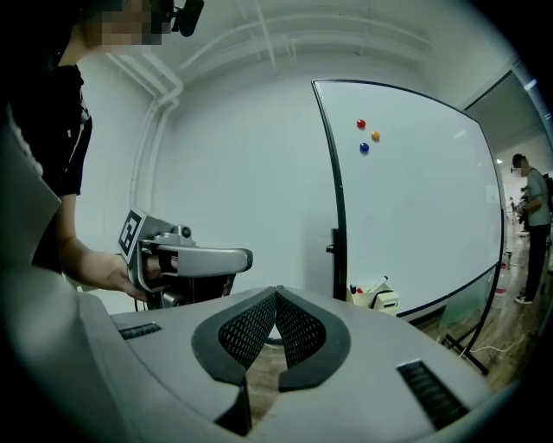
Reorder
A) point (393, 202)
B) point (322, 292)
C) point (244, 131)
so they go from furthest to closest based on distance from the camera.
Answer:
point (244, 131)
point (322, 292)
point (393, 202)

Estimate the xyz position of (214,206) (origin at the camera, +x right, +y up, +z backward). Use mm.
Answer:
(-561, 121, -1106)

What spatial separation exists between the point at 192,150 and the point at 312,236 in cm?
151.9

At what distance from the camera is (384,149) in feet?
0.979

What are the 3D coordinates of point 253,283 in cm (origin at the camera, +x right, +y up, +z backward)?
(-19.5, -52.8, -101.1)

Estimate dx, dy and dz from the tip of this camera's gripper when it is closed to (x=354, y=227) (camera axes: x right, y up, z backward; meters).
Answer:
(0.214, 0.031, -0.212)

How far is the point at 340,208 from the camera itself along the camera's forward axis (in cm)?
32.8

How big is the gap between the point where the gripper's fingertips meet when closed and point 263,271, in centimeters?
96.9

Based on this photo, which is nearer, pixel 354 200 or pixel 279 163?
pixel 354 200

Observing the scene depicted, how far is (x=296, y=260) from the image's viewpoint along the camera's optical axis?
95.5cm

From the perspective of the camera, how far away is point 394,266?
29.0 centimetres

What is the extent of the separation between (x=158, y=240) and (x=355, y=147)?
479 mm

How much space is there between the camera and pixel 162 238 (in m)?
0.133

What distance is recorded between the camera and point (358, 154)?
31.6cm

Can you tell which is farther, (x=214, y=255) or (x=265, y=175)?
(x=265, y=175)

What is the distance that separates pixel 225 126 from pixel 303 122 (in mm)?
790

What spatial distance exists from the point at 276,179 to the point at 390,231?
33.77 inches

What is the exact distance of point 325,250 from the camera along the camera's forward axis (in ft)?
3.009

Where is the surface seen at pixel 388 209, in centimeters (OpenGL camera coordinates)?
(31.1, 2.8, -29.9)

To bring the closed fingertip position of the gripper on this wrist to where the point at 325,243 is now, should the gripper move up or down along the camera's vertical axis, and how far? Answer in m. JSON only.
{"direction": "down", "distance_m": 0.122}

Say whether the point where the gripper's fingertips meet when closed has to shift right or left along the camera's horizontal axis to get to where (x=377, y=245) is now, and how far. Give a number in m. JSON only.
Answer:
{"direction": "right", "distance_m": 0.282}

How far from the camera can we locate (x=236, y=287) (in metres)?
1.039

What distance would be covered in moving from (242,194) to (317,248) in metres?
0.739

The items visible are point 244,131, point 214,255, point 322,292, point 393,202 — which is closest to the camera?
point 214,255

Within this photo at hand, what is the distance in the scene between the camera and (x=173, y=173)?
48.86 inches

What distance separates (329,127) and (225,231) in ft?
3.391
